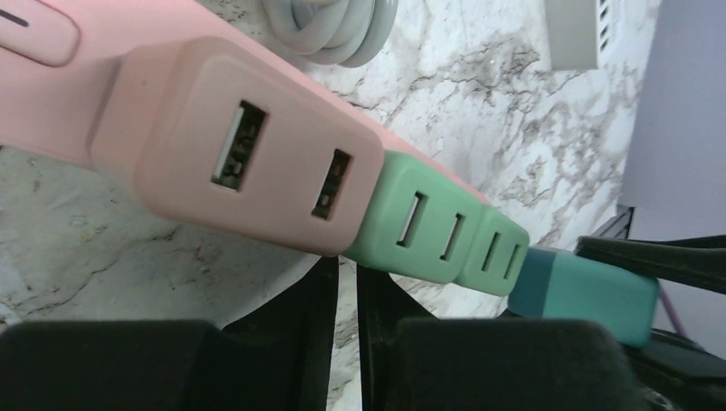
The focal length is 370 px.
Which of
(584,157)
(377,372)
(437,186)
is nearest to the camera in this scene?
(377,372)

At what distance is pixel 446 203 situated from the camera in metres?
0.09

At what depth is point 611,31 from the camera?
256mm

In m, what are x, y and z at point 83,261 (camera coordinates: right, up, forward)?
(-0.081, -0.015, 0.105)

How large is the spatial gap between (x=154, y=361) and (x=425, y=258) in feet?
0.21

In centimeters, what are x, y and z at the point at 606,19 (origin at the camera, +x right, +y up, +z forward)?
(16.0, 12.7, 24.4)

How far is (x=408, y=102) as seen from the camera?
0.18 m

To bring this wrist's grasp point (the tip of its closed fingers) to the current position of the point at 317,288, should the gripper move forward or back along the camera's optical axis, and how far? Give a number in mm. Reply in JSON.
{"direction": "back", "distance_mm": 50}

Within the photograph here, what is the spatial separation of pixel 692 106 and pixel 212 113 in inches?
23.44

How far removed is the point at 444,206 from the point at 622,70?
0.42 m

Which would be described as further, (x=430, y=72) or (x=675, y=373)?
(x=430, y=72)

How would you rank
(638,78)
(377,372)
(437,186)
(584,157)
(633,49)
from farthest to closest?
(638,78) → (633,49) → (584,157) → (437,186) → (377,372)

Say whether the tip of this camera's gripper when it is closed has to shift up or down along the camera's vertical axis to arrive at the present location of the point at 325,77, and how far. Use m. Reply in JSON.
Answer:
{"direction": "up", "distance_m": 0.070}

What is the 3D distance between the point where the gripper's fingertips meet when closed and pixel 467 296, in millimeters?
153

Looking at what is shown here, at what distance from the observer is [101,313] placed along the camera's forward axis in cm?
11.1

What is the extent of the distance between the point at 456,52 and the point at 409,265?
150 millimetres

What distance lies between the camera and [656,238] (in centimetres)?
52.3

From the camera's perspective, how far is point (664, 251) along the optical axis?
116mm

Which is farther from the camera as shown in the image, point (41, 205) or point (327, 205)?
point (41, 205)

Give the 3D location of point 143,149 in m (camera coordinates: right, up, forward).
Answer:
(-0.028, 0.008, 0.046)

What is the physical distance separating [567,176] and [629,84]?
169mm

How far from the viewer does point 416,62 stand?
0.576 ft

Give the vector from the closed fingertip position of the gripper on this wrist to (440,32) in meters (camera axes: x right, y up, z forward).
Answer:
(0.044, 0.106, 0.033)

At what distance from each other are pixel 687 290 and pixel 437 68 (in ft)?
1.84

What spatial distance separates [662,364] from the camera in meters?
0.11

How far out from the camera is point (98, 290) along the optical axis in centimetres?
10.9

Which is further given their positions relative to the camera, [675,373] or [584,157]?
[584,157]
